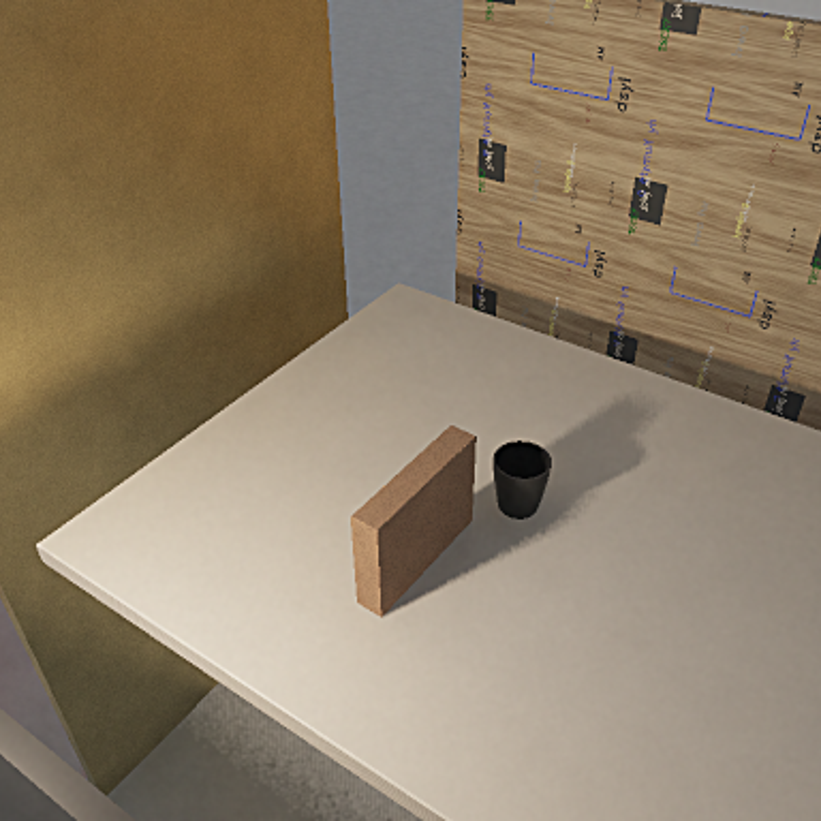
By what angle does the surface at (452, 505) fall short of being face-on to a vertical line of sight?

90 deg

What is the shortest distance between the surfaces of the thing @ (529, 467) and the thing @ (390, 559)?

27 mm

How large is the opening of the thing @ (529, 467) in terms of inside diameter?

57 mm

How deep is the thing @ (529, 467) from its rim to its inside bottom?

61 mm

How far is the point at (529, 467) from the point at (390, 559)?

224 mm

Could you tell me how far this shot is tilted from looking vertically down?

51 deg

